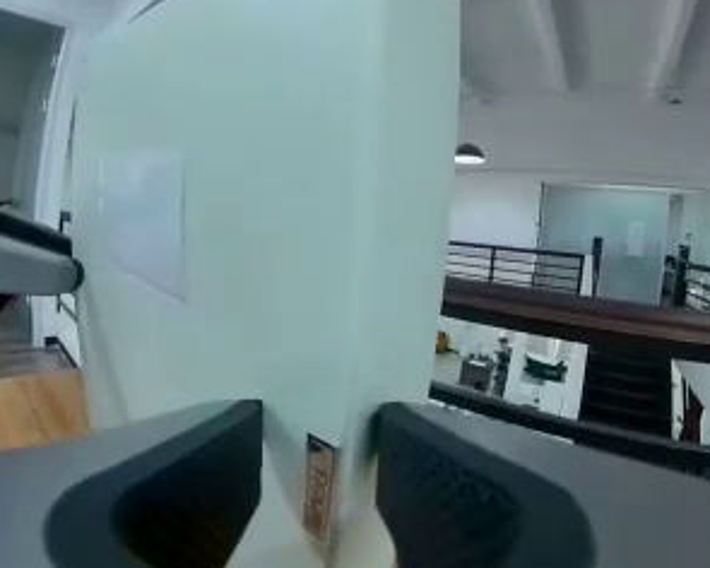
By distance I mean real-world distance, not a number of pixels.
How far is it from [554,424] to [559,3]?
4397mm

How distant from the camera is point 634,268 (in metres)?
5.25

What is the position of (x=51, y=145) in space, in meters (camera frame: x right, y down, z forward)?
(-2.143, -0.918, 1.920)

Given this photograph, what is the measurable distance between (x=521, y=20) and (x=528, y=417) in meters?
4.53

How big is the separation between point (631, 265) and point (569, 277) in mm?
1068

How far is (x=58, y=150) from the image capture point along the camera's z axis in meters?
1.97

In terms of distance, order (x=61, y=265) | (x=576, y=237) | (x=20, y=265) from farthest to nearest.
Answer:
1. (x=576, y=237)
2. (x=61, y=265)
3. (x=20, y=265)

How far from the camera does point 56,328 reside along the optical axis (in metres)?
2.17

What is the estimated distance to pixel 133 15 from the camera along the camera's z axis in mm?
1486

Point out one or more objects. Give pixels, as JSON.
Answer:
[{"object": "box", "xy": [258, 246]}]

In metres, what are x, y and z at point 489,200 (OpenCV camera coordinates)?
(2.307, -1.361, 5.871)

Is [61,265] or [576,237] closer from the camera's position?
[61,265]

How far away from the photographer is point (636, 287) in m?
5.28

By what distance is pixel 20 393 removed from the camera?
0.45 metres

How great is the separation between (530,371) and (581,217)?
283.3 centimetres

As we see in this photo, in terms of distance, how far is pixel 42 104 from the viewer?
193.3cm

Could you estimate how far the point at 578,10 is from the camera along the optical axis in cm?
300.8
